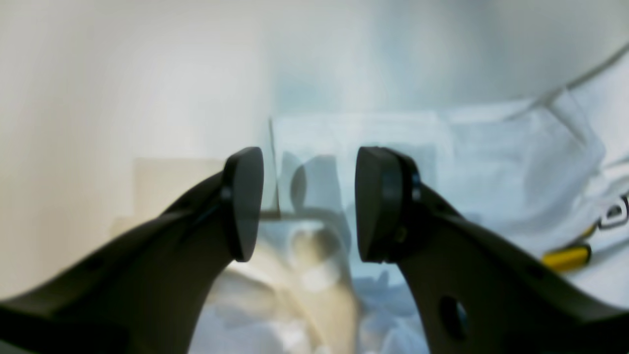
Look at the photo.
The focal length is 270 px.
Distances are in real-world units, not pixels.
the spot at (408,299) ↔ the spot at (509,29) distance: 16.9 cm
farther from camera (the spot at (509,29) vs the spot at (523,221)): the spot at (523,221)
the spot at (337,84) z-depth: 14.4 cm
